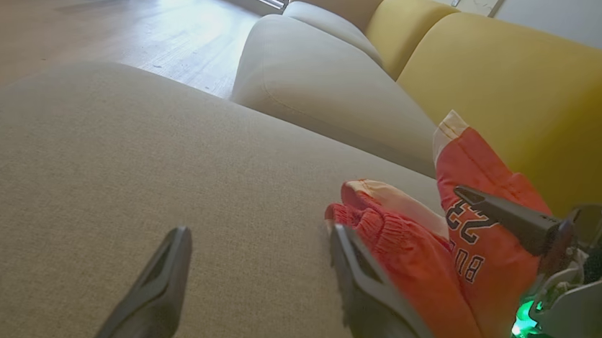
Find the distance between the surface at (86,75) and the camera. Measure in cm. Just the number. 40.5
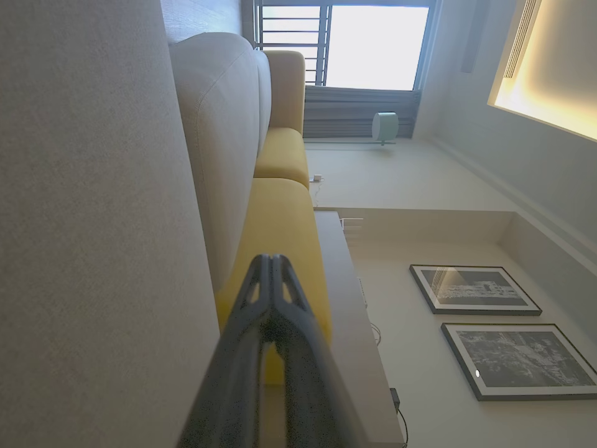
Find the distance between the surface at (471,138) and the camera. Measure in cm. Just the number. 325.8
